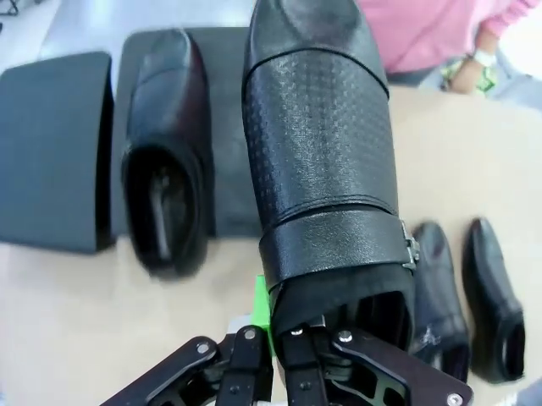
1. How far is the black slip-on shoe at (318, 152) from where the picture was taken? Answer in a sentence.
The picture puts the black slip-on shoe at (318, 152) at a depth of 12.6 centimeters.
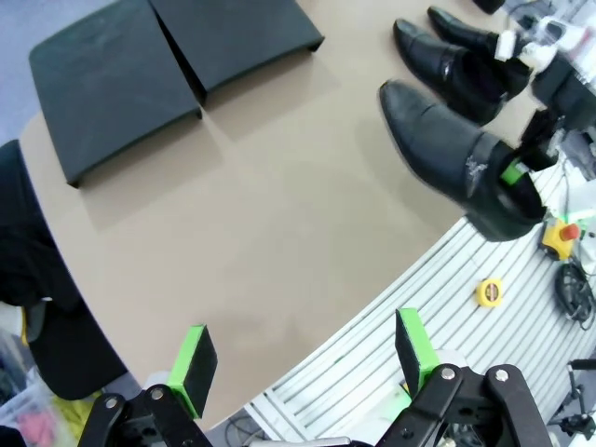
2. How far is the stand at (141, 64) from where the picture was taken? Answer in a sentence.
The picture puts the stand at (141, 64) at a depth of 40.4 centimeters.
